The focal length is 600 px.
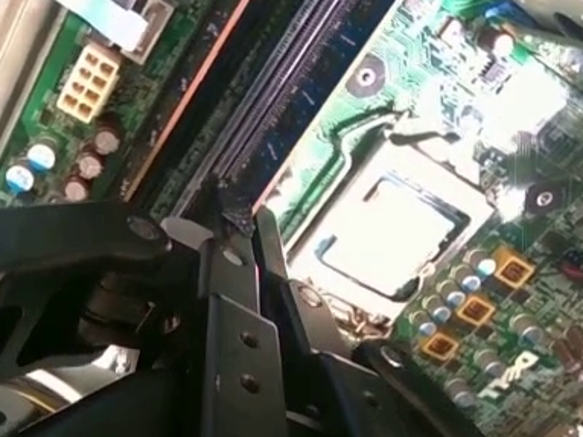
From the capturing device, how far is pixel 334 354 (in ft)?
0.363

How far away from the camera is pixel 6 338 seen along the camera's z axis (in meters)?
0.086

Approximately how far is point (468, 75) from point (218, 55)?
0.244 feet

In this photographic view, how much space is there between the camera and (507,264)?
0.211 meters

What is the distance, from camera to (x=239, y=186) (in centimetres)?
17.5

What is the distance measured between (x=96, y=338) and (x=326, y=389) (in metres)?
0.042

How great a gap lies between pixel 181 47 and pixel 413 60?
66 mm

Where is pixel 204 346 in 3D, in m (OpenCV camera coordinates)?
(-0.013, 0.019, 0.086)

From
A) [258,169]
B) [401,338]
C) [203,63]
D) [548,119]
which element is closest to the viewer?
[203,63]

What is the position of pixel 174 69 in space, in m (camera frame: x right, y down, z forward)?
(-0.032, -0.041, 0.164)

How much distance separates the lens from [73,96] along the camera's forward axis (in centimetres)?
15.7

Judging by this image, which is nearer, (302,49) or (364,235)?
(302,49)

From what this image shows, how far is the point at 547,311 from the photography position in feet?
0.757

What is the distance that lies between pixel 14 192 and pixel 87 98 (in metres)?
0.043

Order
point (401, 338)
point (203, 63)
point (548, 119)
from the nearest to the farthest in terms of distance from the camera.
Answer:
1. point (203, 63)
2. point (548, 119)
3. point (401, 338)

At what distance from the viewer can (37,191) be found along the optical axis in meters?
0.176

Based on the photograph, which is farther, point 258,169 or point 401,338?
point 401,338

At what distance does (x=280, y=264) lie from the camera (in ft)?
0.472

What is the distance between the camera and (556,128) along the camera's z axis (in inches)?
7.79

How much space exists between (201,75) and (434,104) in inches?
2.86

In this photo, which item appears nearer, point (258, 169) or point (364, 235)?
point (258, 169)

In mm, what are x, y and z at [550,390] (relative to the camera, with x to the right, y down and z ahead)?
(102, 69, 251)

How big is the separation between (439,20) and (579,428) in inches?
7.07
